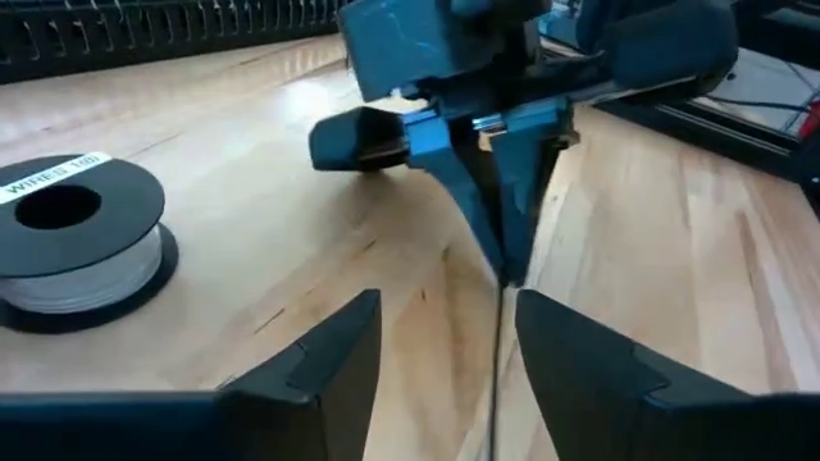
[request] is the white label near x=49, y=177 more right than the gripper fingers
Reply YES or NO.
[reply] NO
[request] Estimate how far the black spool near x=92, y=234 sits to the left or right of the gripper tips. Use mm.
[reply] 126 mm to the left
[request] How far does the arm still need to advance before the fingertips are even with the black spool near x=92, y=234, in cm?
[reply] 4.2 cm
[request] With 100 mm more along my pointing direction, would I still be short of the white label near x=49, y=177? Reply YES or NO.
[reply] NO
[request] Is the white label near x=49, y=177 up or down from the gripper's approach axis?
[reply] up
